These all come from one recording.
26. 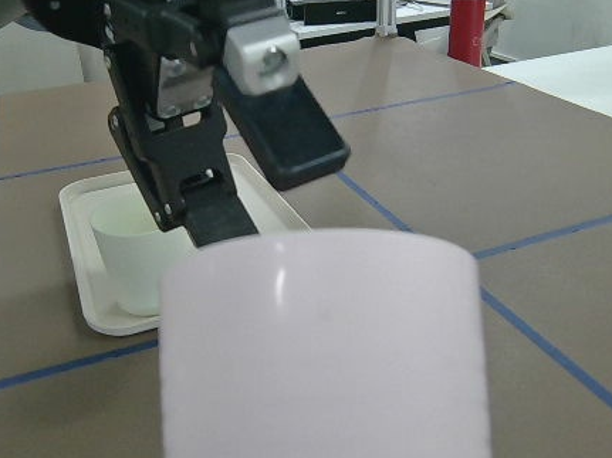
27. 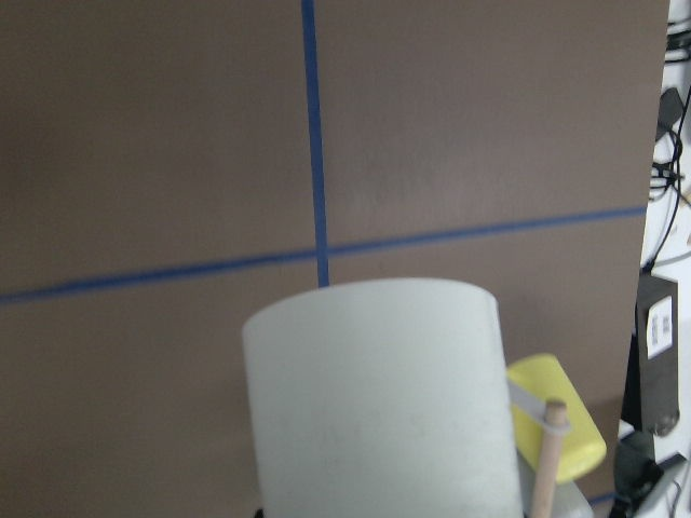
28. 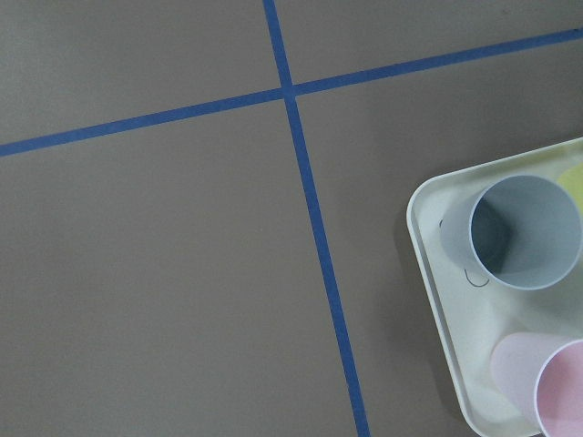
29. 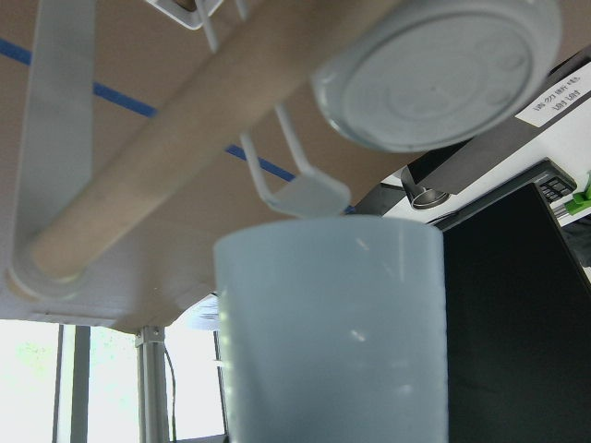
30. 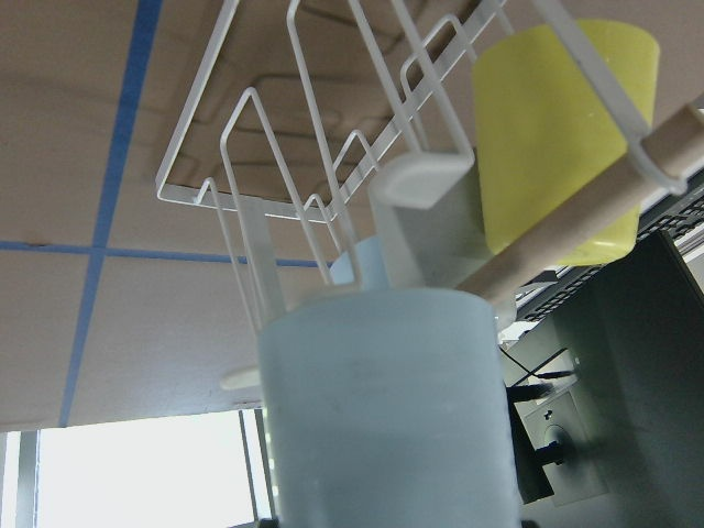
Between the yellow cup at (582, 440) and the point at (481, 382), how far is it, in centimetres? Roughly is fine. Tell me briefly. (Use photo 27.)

Around 29 centimetres, point to point.

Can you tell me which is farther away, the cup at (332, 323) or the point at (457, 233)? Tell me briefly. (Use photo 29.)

The point at (457, 233).

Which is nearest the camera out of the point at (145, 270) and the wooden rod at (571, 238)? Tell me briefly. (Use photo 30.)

It's the wooden rod at (571, 238).

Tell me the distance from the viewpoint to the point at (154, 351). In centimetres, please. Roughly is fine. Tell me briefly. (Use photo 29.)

Maybe 62 centimetres.

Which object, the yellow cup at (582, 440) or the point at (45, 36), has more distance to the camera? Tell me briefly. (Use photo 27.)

The yellow cup at (582, 440) is farther.

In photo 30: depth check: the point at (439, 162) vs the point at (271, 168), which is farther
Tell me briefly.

The point at (271, 168) is deeper.

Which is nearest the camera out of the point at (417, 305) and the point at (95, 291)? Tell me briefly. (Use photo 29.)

The point at (417, 305) sits closer.

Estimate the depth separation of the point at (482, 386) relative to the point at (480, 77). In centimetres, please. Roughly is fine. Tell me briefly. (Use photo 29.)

The point at (482, 386) is farther by 33 centimetres.

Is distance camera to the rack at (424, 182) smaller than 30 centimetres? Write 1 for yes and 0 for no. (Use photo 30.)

1

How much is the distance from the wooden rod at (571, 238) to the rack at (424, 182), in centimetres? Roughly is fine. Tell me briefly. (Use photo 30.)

~5 centimetres

